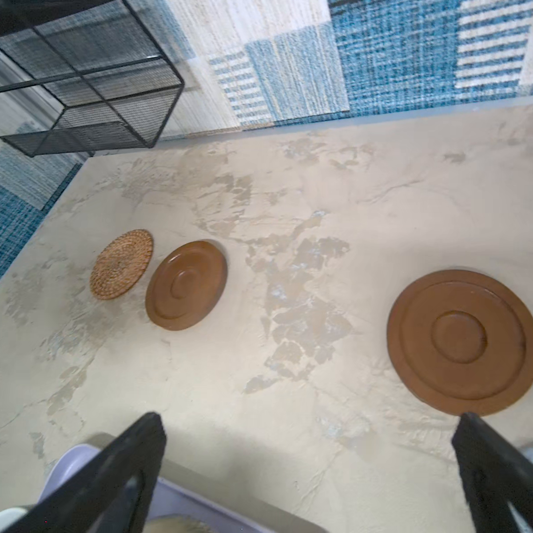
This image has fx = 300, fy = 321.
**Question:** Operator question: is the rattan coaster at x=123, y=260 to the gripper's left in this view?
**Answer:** Yes.

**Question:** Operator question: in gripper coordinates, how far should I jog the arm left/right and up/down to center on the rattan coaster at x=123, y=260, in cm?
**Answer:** Left: 26.5 centimetres, down: 10.6 centimetres.

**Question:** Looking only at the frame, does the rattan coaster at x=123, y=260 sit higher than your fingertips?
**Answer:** Yes.

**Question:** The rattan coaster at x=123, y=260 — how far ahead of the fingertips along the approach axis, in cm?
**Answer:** Roughly 33.3 centimetres.

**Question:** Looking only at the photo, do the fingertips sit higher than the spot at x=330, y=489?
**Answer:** Yes.

